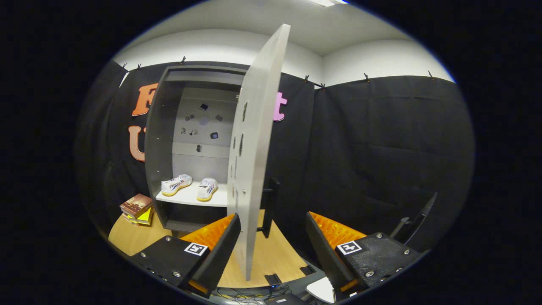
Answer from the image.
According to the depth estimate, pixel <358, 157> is 0.756 m from the camera.
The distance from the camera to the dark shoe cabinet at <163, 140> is 0.490 m.
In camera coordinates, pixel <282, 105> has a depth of 1.028 m.
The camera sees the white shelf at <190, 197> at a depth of 0.495 m.
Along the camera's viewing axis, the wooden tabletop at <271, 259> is 0.506 m out.
